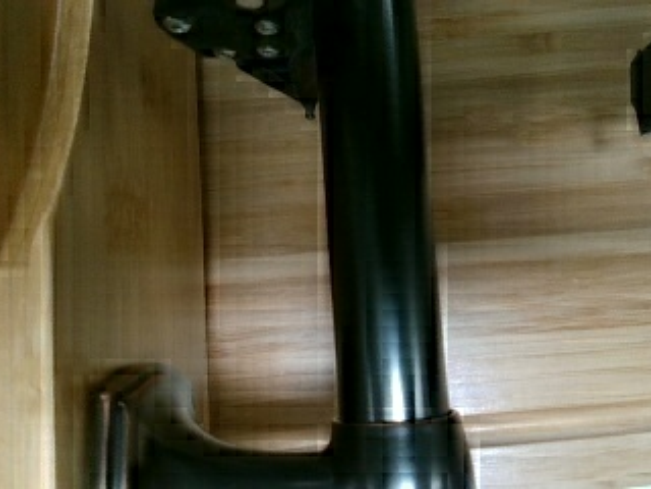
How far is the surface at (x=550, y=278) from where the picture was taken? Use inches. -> approximately 7.5 inches
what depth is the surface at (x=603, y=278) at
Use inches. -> approximately 7.4 inches
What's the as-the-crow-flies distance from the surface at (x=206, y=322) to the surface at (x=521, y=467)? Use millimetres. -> approximately 103 millimetres
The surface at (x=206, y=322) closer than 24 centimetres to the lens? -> yes
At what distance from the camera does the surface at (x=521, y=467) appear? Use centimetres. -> approximately 18.5 centimetres
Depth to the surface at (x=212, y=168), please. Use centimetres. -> approximately 19.7 centimetres
